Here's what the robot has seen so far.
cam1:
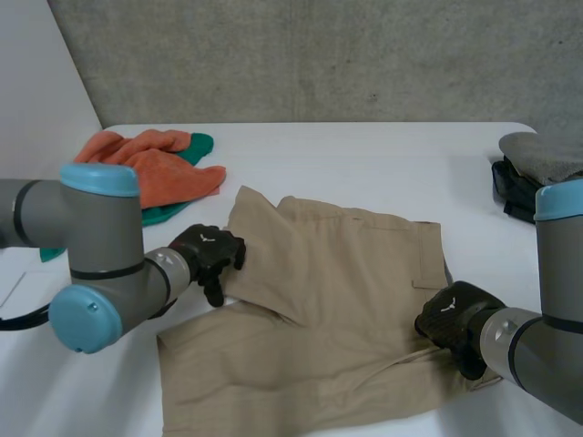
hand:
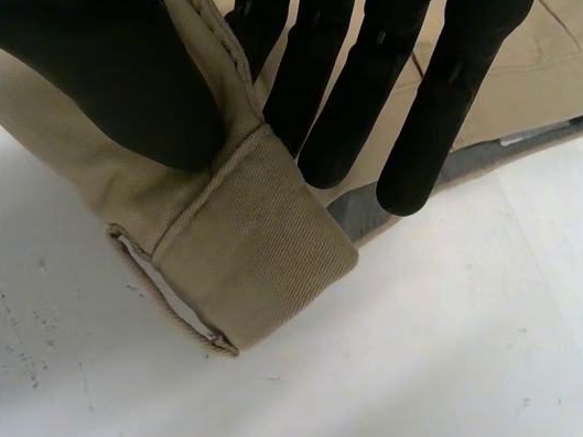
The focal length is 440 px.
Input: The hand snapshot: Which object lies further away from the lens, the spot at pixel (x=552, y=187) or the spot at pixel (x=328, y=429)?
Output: The spot at pixel (x=552, y=187).
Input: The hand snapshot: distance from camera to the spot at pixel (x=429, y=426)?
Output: 18.8 cm.
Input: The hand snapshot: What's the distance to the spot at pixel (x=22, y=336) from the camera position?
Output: 12.9 cm.
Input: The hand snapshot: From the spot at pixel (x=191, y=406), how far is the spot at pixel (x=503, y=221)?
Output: 18.2 cm.
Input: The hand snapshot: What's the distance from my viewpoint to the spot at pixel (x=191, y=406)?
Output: 14.6 cm.
